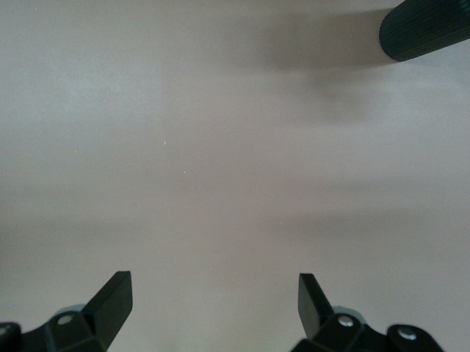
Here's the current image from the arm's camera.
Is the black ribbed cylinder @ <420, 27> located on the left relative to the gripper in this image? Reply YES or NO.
NO
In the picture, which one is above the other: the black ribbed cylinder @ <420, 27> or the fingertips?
the black ribbed cylinder @ <420, 27>
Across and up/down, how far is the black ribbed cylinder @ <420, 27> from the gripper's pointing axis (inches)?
right by 10.7 inches, up by 9.5 inches
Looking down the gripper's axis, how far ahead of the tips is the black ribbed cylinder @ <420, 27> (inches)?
10.2 inches
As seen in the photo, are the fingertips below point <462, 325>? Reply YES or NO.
NO
